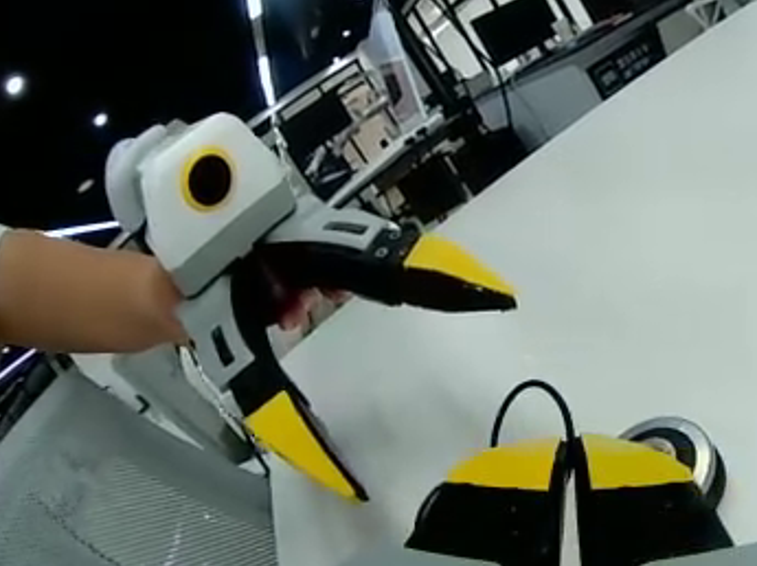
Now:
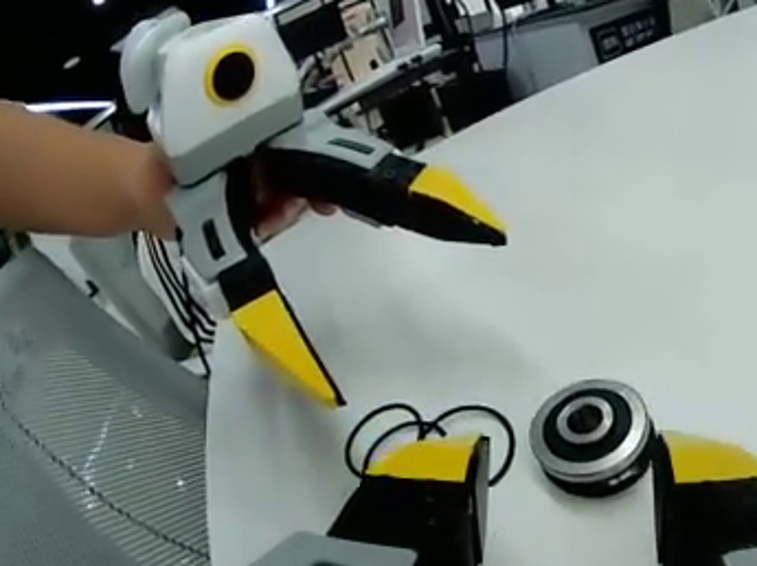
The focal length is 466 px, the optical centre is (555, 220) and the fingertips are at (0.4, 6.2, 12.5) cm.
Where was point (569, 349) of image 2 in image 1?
[615, 396]
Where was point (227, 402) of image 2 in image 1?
[287, 498]
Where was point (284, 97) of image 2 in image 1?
[268, 192]
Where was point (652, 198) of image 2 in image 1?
[673, 224]
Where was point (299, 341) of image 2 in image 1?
[312, 440]
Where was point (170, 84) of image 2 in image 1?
[150, 198]
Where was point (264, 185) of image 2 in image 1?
[277, 280]
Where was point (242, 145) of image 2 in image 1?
[238, 247]
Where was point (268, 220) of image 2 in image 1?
[290, 314]
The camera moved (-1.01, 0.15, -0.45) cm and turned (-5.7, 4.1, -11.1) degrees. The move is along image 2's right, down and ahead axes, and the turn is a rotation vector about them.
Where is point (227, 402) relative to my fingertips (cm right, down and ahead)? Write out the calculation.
In image 1: (287, 498)
Lens distortion: too large to triangulate
Depth ≈ 24.2 cm
Right of the camera ≈ -22.5 cm
Down from the camera ≈ 12.5 cm
Offset = (right, down, depth) − fingertips = (-22.5, 12.5, 24.2) − (0.4, 6.2, 12.5) = (-22.9, 6.3, 11.7) cm
Would the fingertips close on that exact spot? no
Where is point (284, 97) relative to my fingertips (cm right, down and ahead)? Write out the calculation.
In image 1: (268, 192)
Lens distortion: too large to triangulate
Depth ≈ 19.3 cm
Right of the camera ≈ -13.2 cm
Down from the camera ≈ -6.0 cm
Offset = (right, down, depth) − fingertips = (-13.2, -6.0, 19.3) − (0.4, 6.2, 12.5) = (-13.6, -12.2, 6.8) cm
Would the fingertips close on that exact spot? no
